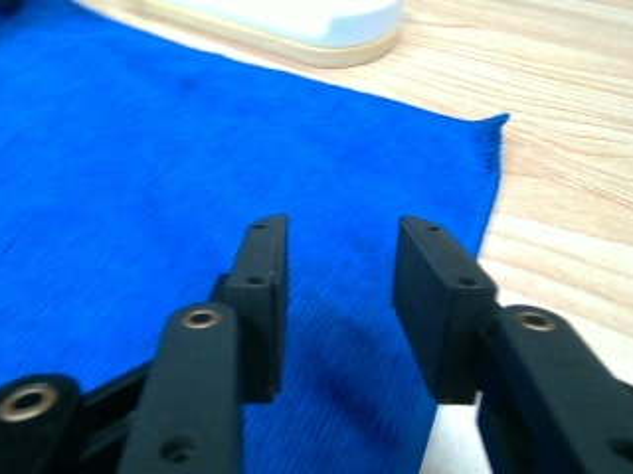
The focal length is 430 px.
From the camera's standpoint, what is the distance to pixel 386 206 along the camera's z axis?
155 millimetres

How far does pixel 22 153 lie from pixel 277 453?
0.165m

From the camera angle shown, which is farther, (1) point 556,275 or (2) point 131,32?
(2) point 131,32

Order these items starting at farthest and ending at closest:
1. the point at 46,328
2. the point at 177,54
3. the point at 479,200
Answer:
the point at 177,54 > the point at 479,200 > the point at 46,328

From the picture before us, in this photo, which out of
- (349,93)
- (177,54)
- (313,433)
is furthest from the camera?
(177,54)

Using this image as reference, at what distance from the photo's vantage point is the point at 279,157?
0.171m

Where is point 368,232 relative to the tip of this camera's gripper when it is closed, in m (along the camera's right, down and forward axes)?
(0.011, -0.008, 0.036)

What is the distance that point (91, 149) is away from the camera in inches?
7.09

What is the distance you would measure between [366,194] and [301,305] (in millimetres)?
50

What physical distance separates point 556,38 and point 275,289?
225 millimetres

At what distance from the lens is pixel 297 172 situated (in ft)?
0.545

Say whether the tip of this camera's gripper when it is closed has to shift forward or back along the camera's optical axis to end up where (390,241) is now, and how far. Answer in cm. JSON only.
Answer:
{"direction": "forward", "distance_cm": 3.3}

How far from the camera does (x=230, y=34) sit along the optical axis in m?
0.223

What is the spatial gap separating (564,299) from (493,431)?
0.276 ft

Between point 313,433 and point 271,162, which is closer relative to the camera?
point 313,433

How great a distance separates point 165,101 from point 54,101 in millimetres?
55

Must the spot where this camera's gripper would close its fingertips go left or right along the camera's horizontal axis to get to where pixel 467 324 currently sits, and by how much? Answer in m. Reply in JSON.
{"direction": "right", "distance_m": 0.019}

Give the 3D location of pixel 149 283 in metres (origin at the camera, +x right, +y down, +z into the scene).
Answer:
(-0.054, 0.015, 0.139)

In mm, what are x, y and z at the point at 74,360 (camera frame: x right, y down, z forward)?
(-71, 36, 124)

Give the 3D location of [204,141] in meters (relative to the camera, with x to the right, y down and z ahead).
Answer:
(-0.047, -0.040, 0.179)

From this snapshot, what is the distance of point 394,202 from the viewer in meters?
0.156

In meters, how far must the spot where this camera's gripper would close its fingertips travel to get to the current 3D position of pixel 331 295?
0.025

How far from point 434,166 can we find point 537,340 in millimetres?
111

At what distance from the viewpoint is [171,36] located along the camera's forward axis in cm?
23.4

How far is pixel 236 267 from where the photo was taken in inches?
3.07

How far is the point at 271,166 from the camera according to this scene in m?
0.168
